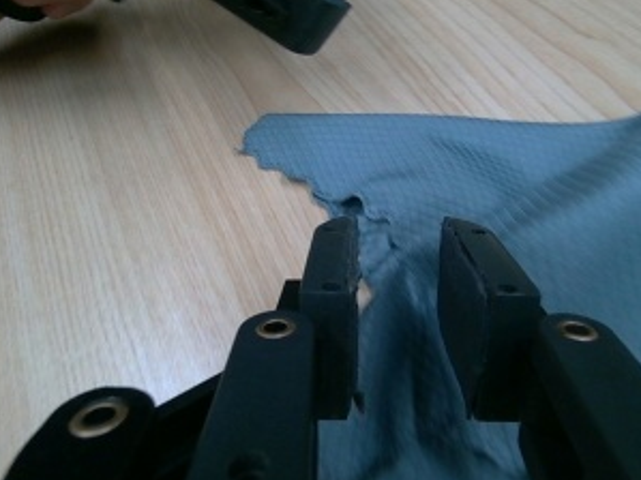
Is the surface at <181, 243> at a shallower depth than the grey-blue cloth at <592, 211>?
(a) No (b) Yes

(a) No

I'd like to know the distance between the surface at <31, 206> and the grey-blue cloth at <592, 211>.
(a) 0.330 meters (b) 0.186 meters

(b) 0.186 meters

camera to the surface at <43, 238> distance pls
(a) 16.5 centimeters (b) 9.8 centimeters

(a) 16.5 centimeters

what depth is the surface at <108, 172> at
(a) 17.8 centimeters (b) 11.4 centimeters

(a) 17.8 centimeters

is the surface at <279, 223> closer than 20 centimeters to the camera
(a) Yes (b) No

(a) Yes

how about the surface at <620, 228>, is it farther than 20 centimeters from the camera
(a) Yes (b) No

(b) No

